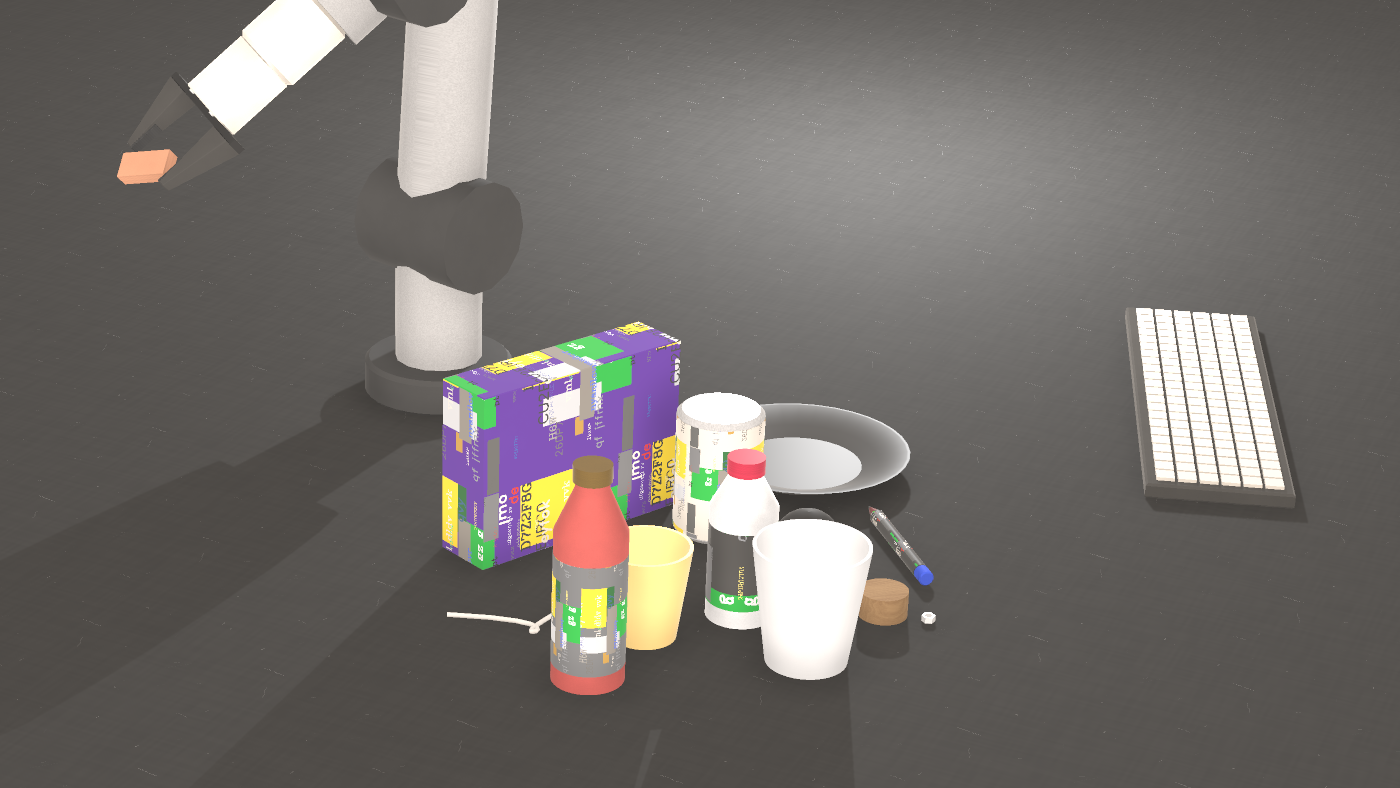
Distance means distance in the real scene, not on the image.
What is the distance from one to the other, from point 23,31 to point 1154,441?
1793 millimetres

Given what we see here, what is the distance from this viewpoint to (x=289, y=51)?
2220 millimetres

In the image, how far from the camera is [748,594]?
2.172 m

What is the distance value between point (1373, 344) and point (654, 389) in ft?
2.816

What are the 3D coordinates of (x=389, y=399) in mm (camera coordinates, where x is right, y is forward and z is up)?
(-284, 2544, -5)

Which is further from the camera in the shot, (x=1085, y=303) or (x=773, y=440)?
(x=1085, y=303)

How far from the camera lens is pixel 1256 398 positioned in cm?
261.3

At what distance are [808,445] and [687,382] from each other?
182mm

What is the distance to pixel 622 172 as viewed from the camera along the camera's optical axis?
10.512 feet

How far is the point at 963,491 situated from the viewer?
2.437m

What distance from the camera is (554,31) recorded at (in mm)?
3738

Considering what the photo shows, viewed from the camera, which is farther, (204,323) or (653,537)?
(204,323)

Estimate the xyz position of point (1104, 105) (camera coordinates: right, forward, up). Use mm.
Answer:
(512, 3523, 365)

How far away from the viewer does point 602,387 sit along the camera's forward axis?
2.285 metres

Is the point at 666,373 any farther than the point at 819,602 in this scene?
Yes

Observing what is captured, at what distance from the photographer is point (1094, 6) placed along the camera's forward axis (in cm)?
396.8

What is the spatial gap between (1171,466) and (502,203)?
2.107 feet

